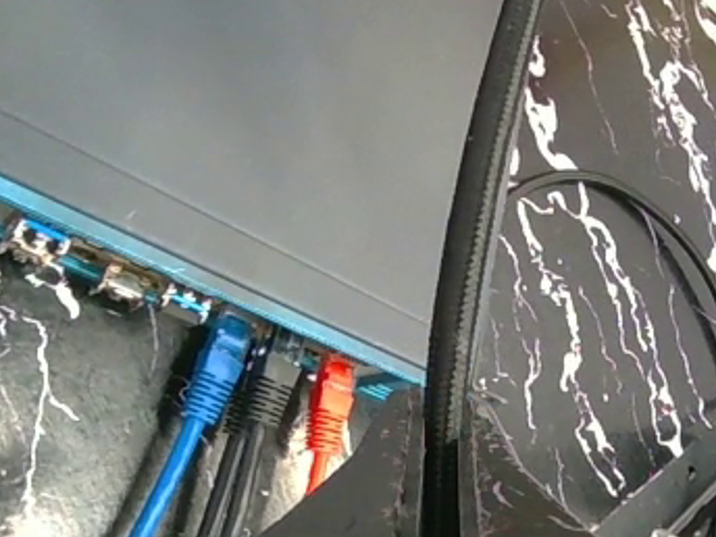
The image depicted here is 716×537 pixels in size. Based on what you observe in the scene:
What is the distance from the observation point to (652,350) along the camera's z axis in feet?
1.43

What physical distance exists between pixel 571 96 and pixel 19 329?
30.6 centimetres

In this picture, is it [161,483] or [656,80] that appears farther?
[656,80]

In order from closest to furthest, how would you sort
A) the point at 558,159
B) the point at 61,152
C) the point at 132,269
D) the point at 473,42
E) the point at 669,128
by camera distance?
the point at 61,152
the point at 132,269
the point at 473,42
the point at 558,159
the point at 669,128

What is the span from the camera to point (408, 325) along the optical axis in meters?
0.28

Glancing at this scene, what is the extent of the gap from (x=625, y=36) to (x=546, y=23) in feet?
0.25

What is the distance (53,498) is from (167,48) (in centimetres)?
13.7

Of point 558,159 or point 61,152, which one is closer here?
point 61,152

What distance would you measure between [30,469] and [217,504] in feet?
0.18

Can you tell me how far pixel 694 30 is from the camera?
0.54 m

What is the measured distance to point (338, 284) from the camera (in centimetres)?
27.0

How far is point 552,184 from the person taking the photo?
0.41 metres

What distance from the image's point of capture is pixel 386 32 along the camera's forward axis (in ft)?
1.00

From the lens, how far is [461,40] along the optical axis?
33.0 cm

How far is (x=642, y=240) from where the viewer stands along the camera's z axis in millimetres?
451

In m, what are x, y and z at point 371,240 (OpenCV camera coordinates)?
(0.005, -0.009, 0.282)

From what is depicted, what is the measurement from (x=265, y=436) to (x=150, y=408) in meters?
0.04

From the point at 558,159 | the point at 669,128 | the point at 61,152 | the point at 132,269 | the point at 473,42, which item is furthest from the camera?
the point at 669,128

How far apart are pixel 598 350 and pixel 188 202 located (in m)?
0.24

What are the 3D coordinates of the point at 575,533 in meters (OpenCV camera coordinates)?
(0.023, 0.028, 0.082)

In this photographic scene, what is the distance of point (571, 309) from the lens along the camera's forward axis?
403mm

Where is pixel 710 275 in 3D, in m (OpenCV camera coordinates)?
(0.218, 0.004, 0.480)

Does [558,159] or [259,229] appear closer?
[259,229]
